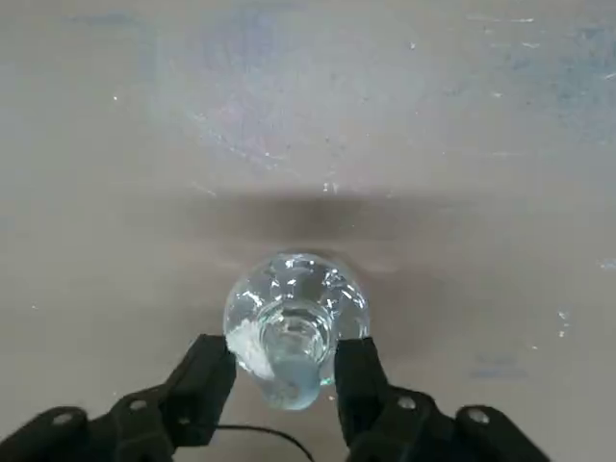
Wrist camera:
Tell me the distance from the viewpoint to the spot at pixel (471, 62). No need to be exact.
It's roughly 21 cm from the lens.
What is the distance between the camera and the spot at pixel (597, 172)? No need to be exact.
It's 22 cm away.
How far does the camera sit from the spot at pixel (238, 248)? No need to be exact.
Roughly 23 cm from the viewpoint.
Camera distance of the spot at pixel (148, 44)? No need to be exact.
21 cm or so.
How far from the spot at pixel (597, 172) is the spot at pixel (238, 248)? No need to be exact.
~22 cm
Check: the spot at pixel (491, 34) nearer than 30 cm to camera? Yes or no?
Yes
